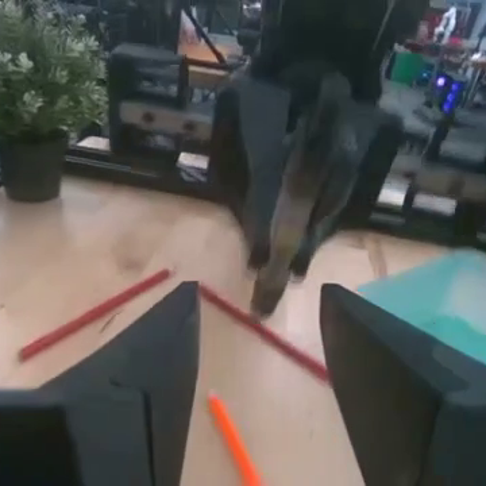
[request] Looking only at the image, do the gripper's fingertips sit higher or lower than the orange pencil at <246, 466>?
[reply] The gripper's fingertips are higher in the image.
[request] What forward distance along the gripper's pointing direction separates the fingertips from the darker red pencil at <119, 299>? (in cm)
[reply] 25 centimetres along the approach axis.
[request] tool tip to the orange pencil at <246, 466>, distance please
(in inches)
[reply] Distance is 7 inches.
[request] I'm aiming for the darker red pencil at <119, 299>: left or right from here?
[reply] The darker red pencil at <119, 299>? left.
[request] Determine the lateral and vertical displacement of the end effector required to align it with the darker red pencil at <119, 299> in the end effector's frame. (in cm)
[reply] It's 10 centimetres to the left and 13 centimetres down in the gripper's frame.
